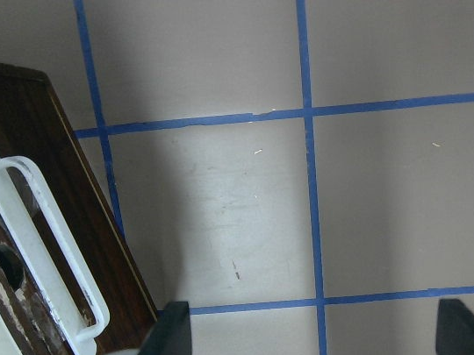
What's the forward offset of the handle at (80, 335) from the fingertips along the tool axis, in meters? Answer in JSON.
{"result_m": 0.171}
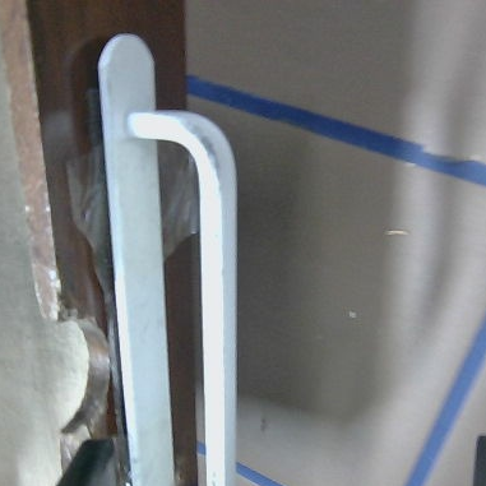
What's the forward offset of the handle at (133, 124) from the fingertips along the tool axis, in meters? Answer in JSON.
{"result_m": 0.027}
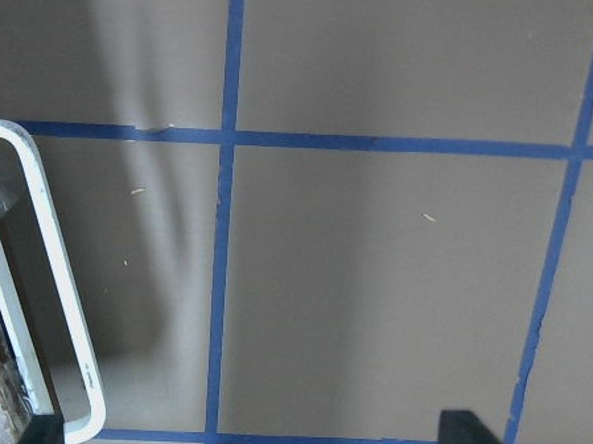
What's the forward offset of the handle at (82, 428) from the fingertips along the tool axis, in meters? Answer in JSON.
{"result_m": 0.148}
